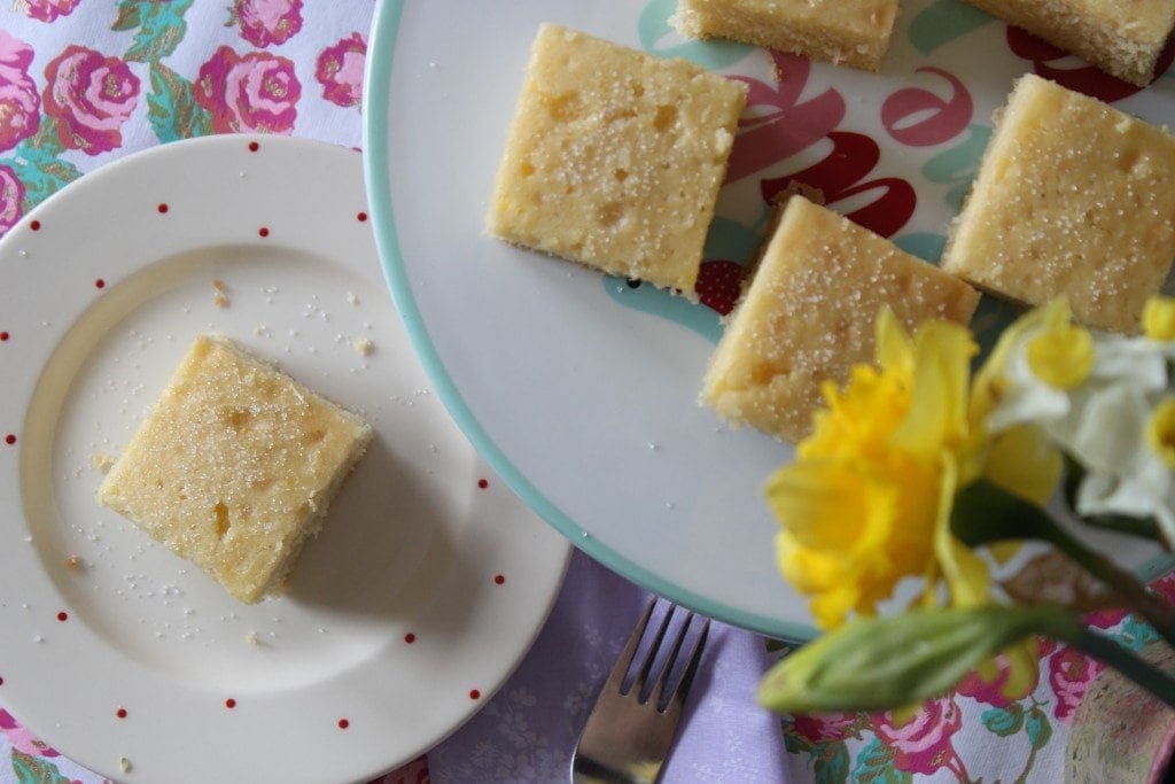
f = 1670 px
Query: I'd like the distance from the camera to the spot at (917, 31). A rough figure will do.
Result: approx. 0.49 m
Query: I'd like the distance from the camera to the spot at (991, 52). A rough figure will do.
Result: approx. 0.49 m
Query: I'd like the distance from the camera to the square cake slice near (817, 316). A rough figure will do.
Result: approx. 0.47 m
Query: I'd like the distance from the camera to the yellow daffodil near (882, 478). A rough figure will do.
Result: approx. 0.32 m
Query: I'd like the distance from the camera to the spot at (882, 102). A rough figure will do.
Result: approx. 0.49 m
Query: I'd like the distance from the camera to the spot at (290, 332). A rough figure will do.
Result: approx. 0.53 m
